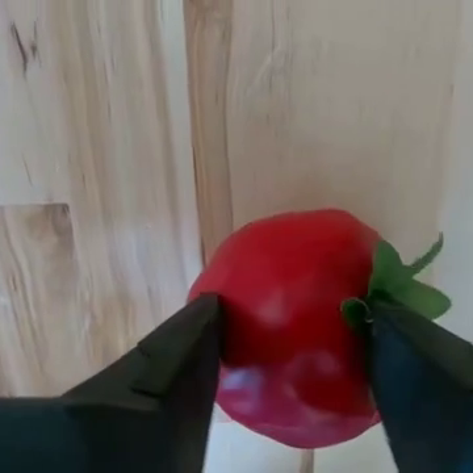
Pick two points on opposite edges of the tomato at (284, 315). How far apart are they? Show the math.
Physical span ≈ 5.8 cm
Edges: (284, 214), (284, 443)
Apparent span = 443 − 214 = 229 px
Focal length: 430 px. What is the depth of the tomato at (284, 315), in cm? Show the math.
Depth = focal length × physical span / apparent span = 430 × 5.8 / 229 = 10.9 cm
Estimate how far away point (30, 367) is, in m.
0.16
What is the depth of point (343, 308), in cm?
9.6
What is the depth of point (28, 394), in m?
0.17
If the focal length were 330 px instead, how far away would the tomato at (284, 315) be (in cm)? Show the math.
Depth = focal length × physical span / apparent span = 330 × 5.8 / 229 = 8.4 cm
